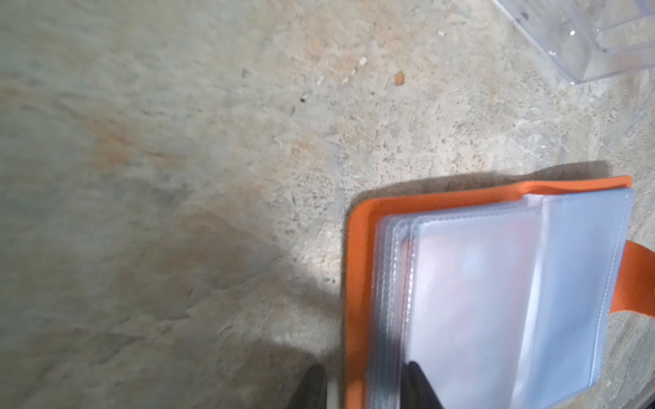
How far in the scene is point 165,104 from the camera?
70 mm

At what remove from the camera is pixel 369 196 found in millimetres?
94

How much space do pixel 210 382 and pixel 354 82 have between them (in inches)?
3.15

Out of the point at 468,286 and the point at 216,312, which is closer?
the point at 216,312

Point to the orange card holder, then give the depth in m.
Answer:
[468,311], 0.108 m

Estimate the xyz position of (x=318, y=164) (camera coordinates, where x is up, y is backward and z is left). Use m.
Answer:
(0.010, -0.086, 0.002)

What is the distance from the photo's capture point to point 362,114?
0.088 meters

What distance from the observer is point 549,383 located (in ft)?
0.466

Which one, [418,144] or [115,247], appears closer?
[115,247]

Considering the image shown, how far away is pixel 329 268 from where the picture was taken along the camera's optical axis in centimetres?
9.3

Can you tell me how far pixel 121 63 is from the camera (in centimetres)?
6.6

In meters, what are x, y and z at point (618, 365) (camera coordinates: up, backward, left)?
(-0.102, -0.203, -0.197)

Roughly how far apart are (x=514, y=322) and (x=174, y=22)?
14.1cm

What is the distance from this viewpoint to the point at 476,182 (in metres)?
0.111

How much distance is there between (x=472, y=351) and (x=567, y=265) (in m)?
0.058

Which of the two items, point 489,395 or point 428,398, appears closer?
point 428,398

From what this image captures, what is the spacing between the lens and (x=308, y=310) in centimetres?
9.4

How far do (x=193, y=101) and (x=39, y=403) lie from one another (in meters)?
0.065
